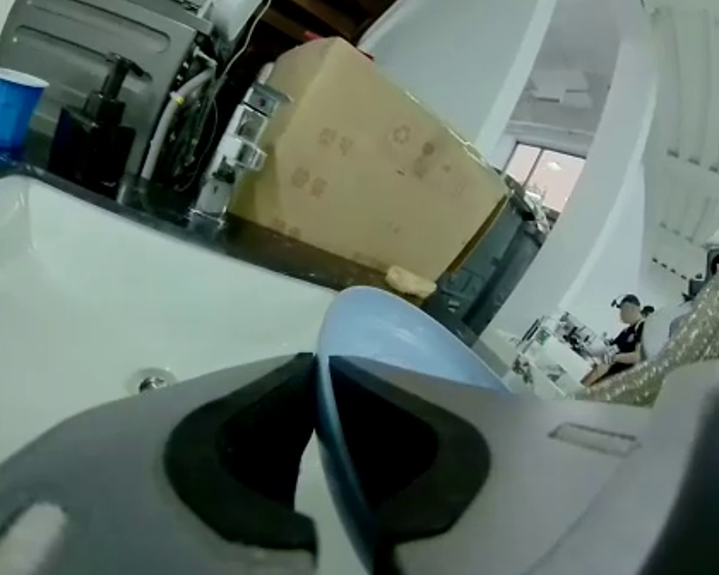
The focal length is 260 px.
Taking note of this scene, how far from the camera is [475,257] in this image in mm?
1136

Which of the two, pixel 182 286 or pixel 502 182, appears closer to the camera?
pixel 182 286

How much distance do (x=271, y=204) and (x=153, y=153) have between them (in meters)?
0.36

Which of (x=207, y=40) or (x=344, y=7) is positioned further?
(x=344, y=7)

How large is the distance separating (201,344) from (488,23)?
138.1cm

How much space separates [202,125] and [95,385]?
877 millimetres

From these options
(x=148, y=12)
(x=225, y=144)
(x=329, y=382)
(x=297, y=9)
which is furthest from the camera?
(x=297, y=9)

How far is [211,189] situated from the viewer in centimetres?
25.9

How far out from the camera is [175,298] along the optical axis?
26.3 centimetres

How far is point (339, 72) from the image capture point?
0.903 feet

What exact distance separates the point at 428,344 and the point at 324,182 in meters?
0.29

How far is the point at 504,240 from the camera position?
1209mm

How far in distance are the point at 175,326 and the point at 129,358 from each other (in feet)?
0.23

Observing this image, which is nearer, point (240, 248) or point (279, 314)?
point (240, 248)

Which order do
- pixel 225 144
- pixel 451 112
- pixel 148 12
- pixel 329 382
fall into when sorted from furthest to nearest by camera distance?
pixel 451 112 > pixel 148 12 > pixel 225 144 > pixel 329 382

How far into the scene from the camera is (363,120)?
13.09 inches

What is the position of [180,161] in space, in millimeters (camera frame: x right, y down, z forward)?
(-584, -395, 648)

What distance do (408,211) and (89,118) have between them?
1.636 feet

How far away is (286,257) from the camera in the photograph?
0.34m

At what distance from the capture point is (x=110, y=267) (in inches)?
8.26

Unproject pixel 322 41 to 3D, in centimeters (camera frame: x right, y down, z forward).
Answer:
(-4.1, -35.4, 26.7)

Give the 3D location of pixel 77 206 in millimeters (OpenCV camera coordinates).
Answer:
(-289, -68, 163)

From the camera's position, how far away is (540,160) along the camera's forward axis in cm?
461.4
